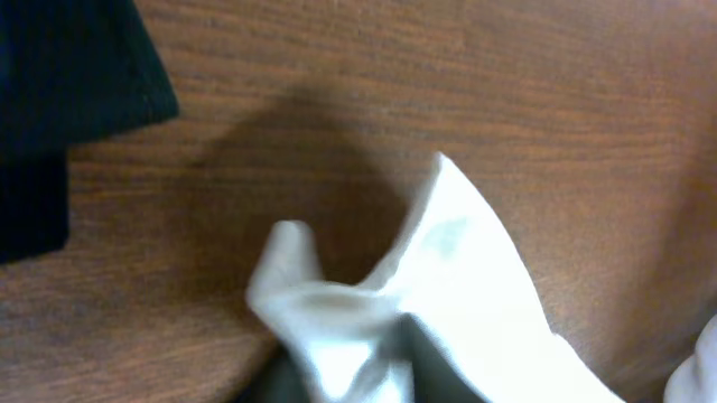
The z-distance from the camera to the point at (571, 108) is 18.3 cm.
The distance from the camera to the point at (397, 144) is 13.2 cm.
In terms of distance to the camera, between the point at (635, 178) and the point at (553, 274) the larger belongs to the point at (635, 178).
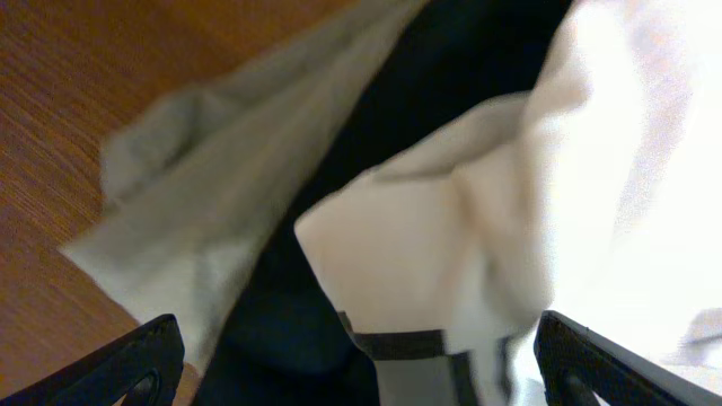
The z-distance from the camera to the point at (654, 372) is 6.3 cm.
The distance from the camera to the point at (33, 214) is 16.9 cm.
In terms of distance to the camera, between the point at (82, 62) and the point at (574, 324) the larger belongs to the point at (82, 62).
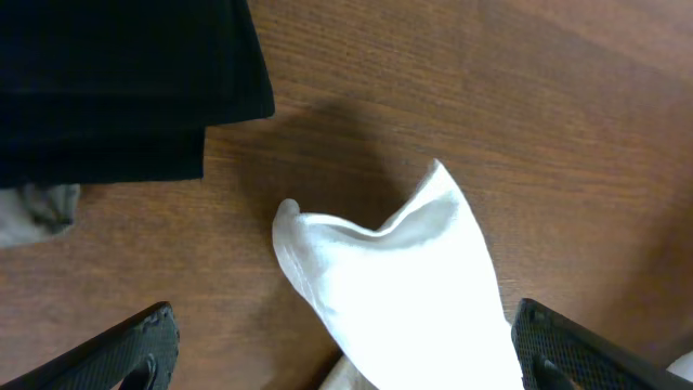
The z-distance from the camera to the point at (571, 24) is 21.8 cm.
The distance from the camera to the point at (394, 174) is 17.4 cm.
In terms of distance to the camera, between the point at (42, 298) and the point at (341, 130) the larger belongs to the point at (341, 130).
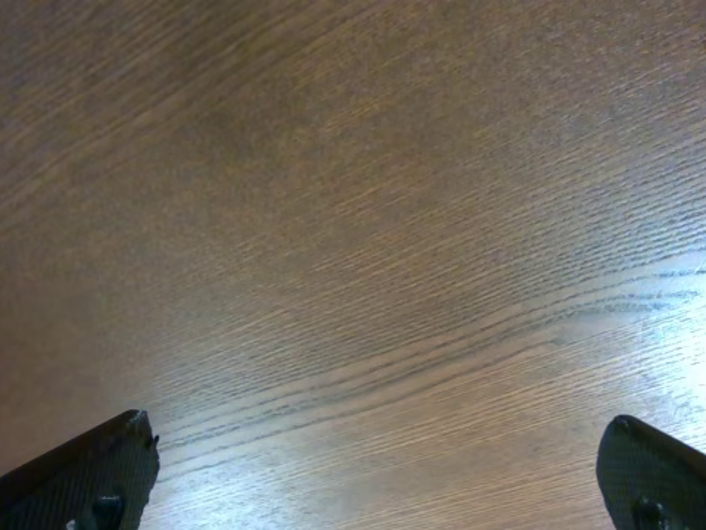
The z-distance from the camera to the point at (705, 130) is 18.3 cm.
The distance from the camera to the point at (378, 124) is 20.7 cm.
